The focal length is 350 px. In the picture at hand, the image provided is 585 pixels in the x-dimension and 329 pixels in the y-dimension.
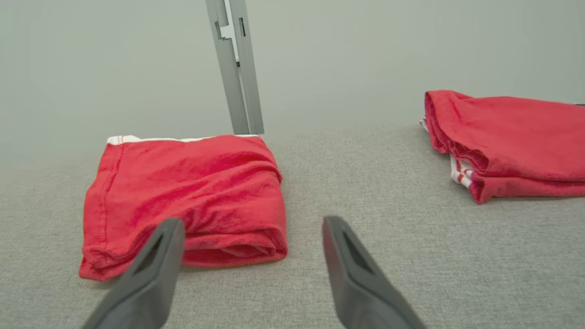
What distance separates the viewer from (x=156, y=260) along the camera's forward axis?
3.32 inches

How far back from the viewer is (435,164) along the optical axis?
37.5 centimetres

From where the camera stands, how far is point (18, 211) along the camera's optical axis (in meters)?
0.38

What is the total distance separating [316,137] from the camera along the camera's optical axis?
1.586 ft

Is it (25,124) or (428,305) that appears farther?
(25,124)

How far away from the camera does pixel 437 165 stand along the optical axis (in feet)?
1.22

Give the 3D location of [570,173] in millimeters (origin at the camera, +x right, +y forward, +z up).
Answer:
(217, 304, -8)

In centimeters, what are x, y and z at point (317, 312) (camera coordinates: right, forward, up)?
(1.7, 22.4, -9.6)

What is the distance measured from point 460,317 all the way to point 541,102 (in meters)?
0.29

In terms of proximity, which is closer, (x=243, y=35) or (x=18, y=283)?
(x=18, y=283)

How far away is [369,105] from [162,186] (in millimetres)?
610

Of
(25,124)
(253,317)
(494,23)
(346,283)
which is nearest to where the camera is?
(346,283)

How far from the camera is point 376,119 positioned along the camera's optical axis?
0.83 m

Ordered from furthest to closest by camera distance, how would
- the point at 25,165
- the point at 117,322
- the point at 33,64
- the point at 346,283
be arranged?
1. the point at 33,64
2. the point at 25,165
3. the point at 346,283
4. the point at 117,322

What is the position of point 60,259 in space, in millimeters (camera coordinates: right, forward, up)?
(-212, 287, -86)

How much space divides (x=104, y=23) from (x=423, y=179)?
2.475ft

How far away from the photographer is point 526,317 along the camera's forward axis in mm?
214

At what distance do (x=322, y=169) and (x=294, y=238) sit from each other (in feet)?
0.38

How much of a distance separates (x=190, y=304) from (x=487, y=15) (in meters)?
0.76

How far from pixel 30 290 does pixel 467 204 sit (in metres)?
0.37

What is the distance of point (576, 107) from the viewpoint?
1.276ft

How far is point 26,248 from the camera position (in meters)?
0.31

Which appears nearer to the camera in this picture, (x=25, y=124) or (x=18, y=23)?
(x=18, y=23)
